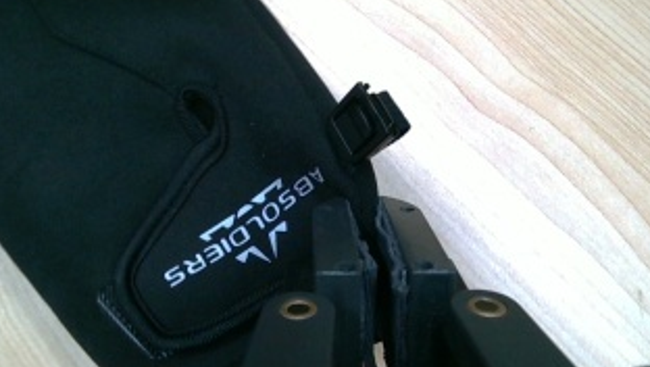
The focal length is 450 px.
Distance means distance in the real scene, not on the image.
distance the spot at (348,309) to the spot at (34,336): 0.14 m
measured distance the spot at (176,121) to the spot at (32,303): 0.09 m
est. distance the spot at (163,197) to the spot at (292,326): 0.08 m
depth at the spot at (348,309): 0.08 m
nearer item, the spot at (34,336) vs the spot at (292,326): The spot at (292,326)
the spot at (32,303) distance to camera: 0.16 m
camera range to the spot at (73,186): 0.15 m
